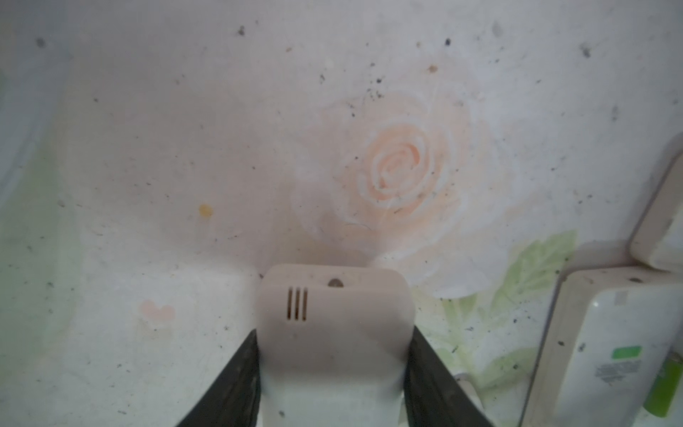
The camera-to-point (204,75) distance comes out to 9.3 cm.
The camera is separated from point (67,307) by 11.8 cm.
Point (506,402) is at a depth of 15.3 cm.
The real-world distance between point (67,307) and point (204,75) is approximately 12.6 cm.
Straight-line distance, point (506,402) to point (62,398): 26.2 cm.
